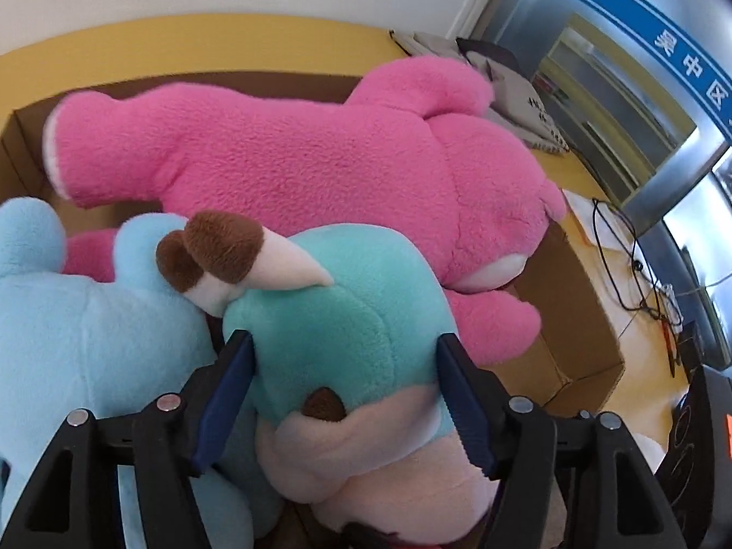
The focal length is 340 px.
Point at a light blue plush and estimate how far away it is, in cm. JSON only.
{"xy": [362, 336], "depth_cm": 10.5}
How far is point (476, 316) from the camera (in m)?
0.21
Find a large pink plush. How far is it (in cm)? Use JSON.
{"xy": [407, 157], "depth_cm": 19.4}
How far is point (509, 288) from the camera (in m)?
0.31
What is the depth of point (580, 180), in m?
0.54
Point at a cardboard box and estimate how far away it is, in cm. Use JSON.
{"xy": [573, 368], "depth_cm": 25.2}
